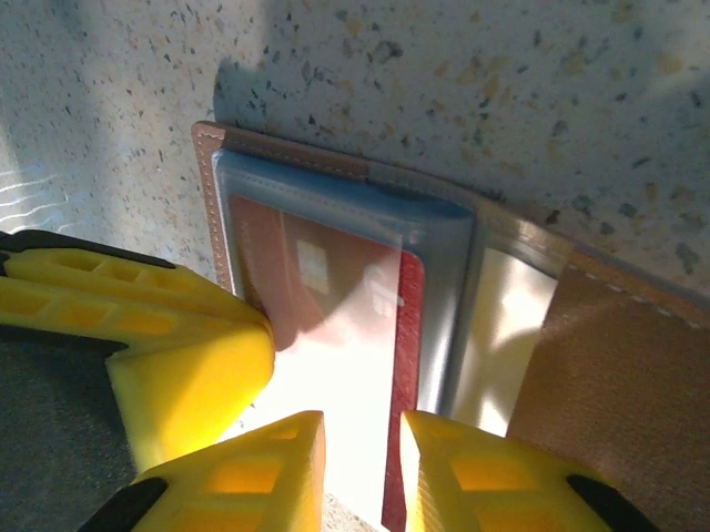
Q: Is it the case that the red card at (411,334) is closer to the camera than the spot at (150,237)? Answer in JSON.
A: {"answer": true}
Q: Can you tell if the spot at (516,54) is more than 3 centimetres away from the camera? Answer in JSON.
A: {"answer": true}
